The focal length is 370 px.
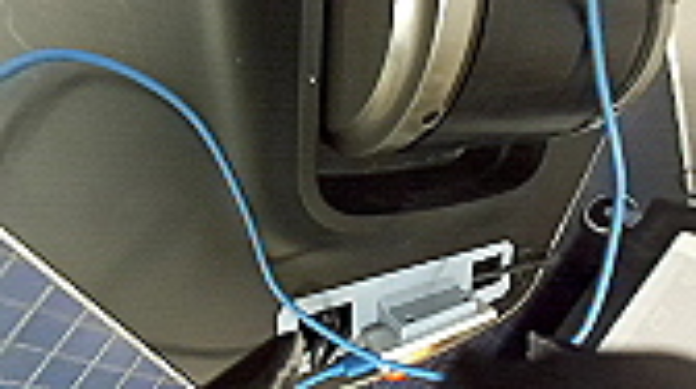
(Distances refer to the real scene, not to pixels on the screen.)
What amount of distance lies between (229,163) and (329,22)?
8.4 cm

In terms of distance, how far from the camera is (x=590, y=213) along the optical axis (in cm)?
108.7

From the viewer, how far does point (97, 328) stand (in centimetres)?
50.8

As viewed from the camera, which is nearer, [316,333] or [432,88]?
[432,88]

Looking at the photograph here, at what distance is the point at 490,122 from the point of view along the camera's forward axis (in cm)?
17.1

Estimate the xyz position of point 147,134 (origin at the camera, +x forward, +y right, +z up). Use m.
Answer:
(0.170, -0.090, 0.032)

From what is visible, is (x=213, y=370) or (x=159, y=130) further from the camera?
(x=213, y=370)

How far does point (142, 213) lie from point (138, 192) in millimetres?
10

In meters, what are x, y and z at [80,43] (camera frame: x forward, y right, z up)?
(0.151, -0.108, 0.066)

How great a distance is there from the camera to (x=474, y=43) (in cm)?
13.5

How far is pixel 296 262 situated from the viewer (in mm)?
224

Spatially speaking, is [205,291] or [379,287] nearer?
[205,291]

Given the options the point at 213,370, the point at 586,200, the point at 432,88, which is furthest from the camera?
the point at 586,200

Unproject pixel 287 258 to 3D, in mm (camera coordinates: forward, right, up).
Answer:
(220, -33, -32)

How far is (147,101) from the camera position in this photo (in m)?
0.17

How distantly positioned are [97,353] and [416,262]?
495 millimetres

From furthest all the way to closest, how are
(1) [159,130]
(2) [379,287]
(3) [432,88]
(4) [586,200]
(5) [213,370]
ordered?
(4) [586,200]
(2) [379,287]
(5) [213,370]
(1) [159,130]
(3) [432,88]

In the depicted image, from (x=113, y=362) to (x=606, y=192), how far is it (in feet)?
4.18

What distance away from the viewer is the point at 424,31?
5.09 inches

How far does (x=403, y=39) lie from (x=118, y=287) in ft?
0.56

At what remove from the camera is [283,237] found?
214 millimetres

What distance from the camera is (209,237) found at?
19.7cm

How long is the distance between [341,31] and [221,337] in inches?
6.97
